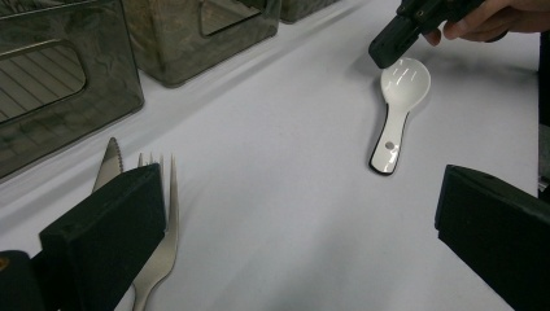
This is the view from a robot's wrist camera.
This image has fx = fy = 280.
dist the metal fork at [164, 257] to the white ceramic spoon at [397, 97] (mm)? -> about 215 mm
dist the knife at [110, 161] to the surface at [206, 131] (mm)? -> about 63 mm
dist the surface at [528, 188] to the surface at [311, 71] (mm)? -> about 193 mm
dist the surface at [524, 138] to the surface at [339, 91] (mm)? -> about 165 mm
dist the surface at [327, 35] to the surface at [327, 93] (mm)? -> about 113 mm
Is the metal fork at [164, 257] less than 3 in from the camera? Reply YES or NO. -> NO
